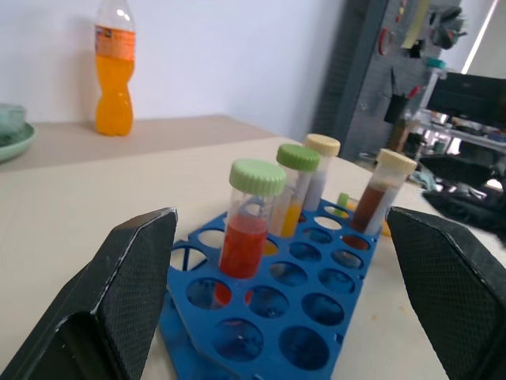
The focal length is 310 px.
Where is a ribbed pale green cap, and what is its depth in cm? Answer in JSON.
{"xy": [255, 177], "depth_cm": 18.0}
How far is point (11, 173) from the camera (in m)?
0.37
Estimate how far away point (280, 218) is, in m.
0.26
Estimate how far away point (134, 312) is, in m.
0.07
